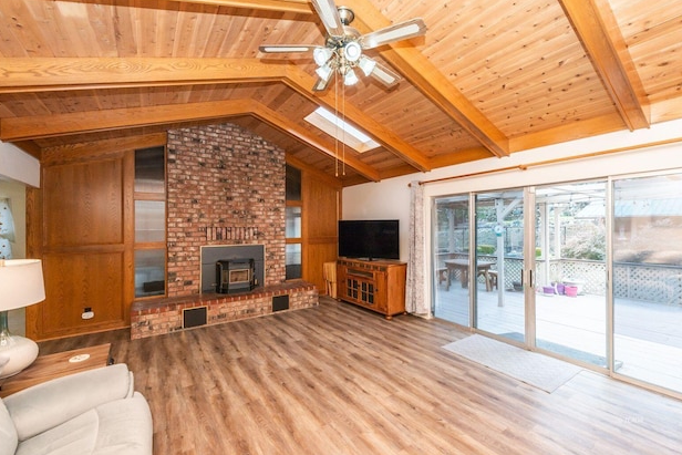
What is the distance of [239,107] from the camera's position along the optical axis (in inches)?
173

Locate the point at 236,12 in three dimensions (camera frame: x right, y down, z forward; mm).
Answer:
(-829, -1708, 2444)

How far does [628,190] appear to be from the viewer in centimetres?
309

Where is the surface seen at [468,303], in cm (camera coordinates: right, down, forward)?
(194, 115, 464)

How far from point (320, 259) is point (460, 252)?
10.4 ft

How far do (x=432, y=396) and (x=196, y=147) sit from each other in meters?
5.03

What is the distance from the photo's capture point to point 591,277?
366cm

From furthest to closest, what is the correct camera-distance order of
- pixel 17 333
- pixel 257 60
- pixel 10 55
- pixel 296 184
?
pixel 296 184
pixel 17 333
pixel 257 60
pixel 10 55

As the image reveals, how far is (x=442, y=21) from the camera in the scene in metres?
2.51

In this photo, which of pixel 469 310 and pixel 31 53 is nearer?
pixel 31 53

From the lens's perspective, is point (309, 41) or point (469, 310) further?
point (469, 310)

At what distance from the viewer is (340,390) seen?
117 inches

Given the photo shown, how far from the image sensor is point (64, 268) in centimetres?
447

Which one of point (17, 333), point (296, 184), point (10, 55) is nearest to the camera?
point (10, 55)

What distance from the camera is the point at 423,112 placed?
3857 millimetres

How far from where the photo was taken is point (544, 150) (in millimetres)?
3648

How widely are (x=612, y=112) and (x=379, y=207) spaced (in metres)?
3.78

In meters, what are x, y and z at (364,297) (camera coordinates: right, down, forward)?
(0.44, 1.27, 5.65)

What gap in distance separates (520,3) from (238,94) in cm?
339

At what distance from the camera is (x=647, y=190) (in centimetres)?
298

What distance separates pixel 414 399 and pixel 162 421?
212 centimetres

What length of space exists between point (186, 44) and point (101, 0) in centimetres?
76

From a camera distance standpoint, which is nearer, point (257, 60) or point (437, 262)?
point (257, 60)
